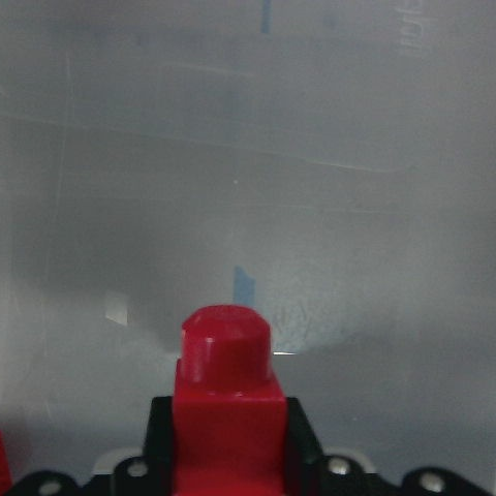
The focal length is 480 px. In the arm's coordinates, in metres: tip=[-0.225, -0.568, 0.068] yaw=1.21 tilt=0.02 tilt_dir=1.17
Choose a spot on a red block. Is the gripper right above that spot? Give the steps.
Red block: at (229, 402)
Going straight down, the gripper lands at: (229, 421)
Error right in the image: about -0.001 m
Error up in the image: about 0.015 m
Image right, in the arm's axes = (cos(yaw), sin(yaw)) = (cos(1.21), sin(1.21)) = (0.353, 0.936)
Image up, in the arm's axes = (-sin(yaw), cos(yaw)) = (-0.936, 0.353)
Move = error right * image right + error up * image up = -0.001 * (0.353, 0.936) + 0.015 * (-0.936, 0.353) = (-0.014, 0.004) m
Goal = tip + move = (-0.225, -0.568) + (-0.014, 0.004) = (-0.239, -0.564) m
Length of the move = sqrt((-0.014)^2 + 0.004^2) = 0.015 m
Lined up (within 0.02 m)? 0.015 < 0.02, so yes
